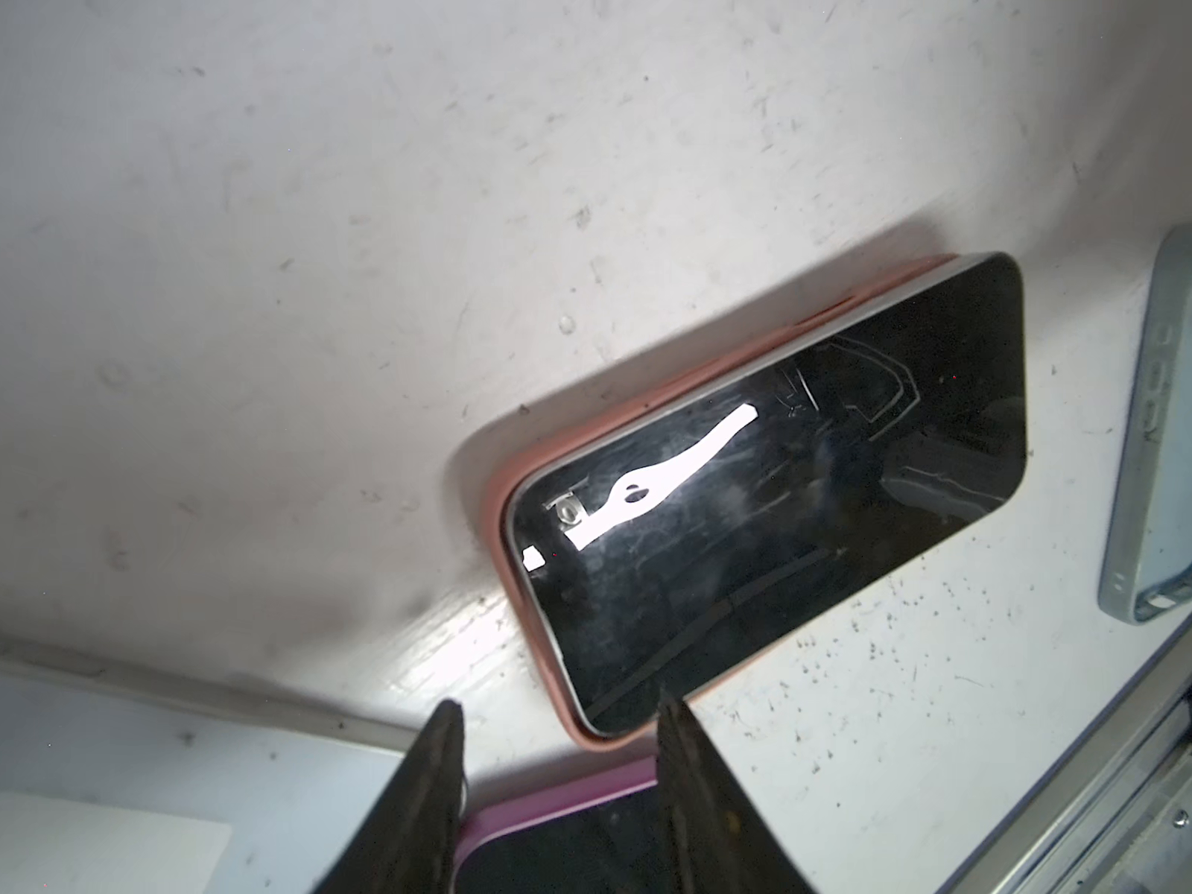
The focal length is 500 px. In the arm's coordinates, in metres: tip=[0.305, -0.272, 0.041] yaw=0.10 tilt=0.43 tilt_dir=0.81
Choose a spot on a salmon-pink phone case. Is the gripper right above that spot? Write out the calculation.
Salmon-pink phone case: at (570, 442)
Going straight down, the gripper lands at: (512, 636)
Error right in the picture ≈ 0.011 m
Error up in the picture ≈ 0.046 m
Picture right, in the arm's axes = (cos(yaw), sin(yaw)) = (cos(0.10), sin(0.10)) = (0.995, 0.100)
Picture up, in the arm's axes = (-sin(yaw), cos(yaw)) = (-0.100, 0.995)
Move = error right × picture right + error up × picture up = 0.011 × (0.995, 0.100) + 0.046 × (-0.100, 0.995) = (0.006, 0.047) m
Target = tip + move = (0.305, -0.272) + (0.006, 0.047) = (0.311, -0.225) m
Length of the move = √(0.006² + 0.047²) = 0.047 m
Lined up (within 0.02 m)? 0.047 ≥ 0.02, so no
